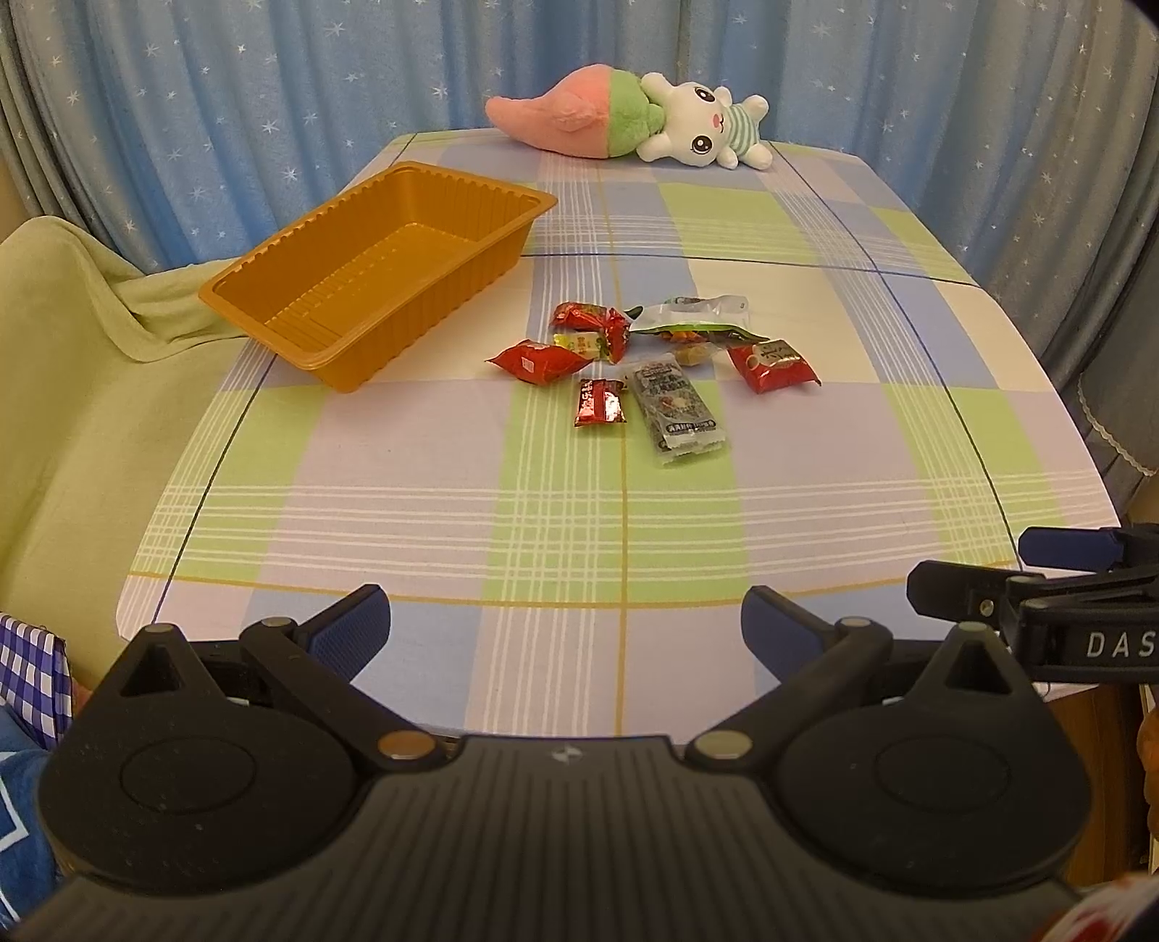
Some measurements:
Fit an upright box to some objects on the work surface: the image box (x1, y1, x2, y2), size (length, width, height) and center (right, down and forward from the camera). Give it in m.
clear snack packet: [625, 354, 726, 463]; [0.076, 0.043, 0.022]; [0.061, -0.041, 0.360] m
red snack packet: [574, 379, 625, 427]; [0.033, 0.030, 0.015]; [0.014, -0.044, 0.366] m
red snack packet: [488, 340, 590, 385]; [0.067, 0.024, 0.029]; [-0.030, -0.071, 0.378] m

